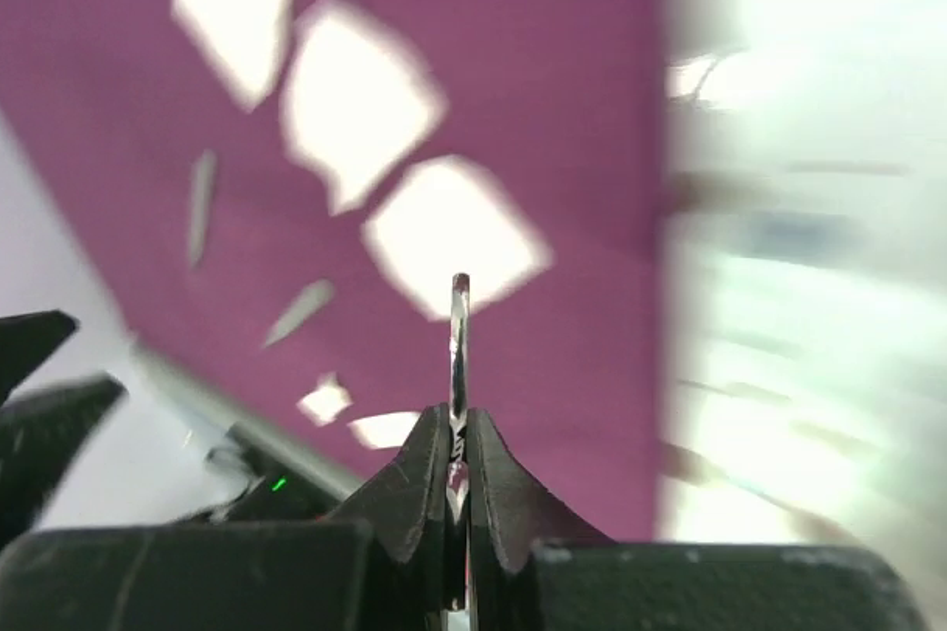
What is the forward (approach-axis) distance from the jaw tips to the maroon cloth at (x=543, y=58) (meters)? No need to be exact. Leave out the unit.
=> 0.07
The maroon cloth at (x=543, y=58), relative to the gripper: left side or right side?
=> right
